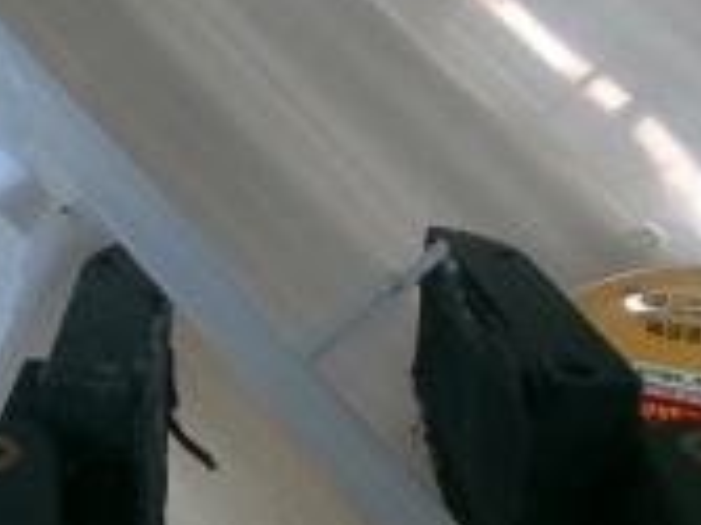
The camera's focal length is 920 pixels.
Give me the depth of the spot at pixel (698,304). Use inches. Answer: roughly 6.2 inches
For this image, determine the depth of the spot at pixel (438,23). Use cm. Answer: roughly 19.5 centimetres
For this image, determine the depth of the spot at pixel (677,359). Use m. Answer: roughly 0.154 metres
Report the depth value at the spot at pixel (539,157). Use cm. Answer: roughly 19.0 centimetres
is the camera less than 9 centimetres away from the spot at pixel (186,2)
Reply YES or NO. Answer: NO
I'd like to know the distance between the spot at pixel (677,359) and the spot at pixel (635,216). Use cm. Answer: roughly 4.2 centimetres
